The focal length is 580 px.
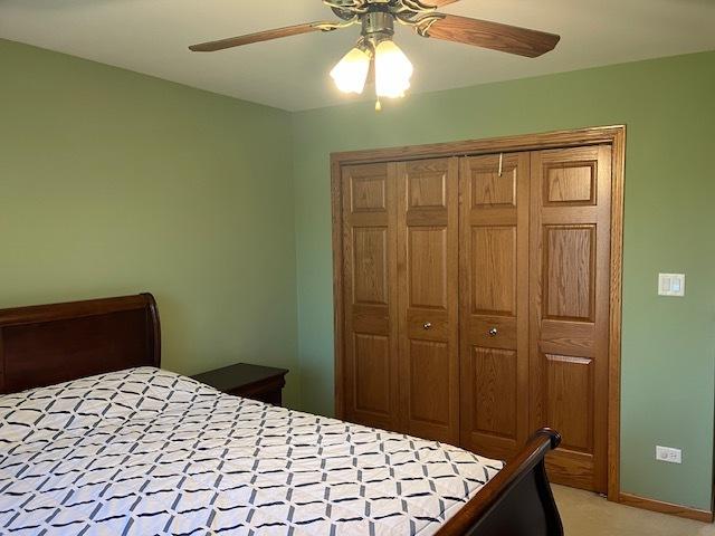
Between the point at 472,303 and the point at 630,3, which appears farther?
the point at 472,303

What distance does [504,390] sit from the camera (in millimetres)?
3467

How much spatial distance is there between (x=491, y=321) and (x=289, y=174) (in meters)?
1.74

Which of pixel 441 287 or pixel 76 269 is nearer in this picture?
pixel 76 269

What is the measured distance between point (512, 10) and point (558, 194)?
4.21 ft

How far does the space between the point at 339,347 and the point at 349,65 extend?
2.59 meters

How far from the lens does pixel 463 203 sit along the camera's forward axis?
351 centimetres

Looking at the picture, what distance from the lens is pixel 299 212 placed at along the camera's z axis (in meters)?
4.14

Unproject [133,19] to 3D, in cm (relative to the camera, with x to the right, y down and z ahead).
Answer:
(-88, -97, 226)

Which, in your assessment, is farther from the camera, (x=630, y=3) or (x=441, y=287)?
(x=441, y=287)

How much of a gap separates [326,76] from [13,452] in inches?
90.1

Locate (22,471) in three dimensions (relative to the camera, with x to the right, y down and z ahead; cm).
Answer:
(-114, 69, 197)

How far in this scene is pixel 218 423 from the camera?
7.88 ft

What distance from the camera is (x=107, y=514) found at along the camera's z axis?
1664mm

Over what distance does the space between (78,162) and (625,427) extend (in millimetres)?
3097

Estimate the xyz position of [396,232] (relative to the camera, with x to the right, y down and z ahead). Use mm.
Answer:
(251, -229, 3771)

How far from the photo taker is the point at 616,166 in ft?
9.86

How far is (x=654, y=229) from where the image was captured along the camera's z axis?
2.95 m

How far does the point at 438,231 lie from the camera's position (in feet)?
11.8

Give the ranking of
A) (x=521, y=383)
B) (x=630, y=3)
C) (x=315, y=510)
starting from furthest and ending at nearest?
(x=521, y=383)
(x=630, y=3)
(x=315, y=510)

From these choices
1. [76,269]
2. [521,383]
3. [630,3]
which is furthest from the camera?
[521,383]

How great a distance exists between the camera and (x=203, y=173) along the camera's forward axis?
11.3ft

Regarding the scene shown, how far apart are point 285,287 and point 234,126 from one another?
3.79 feet
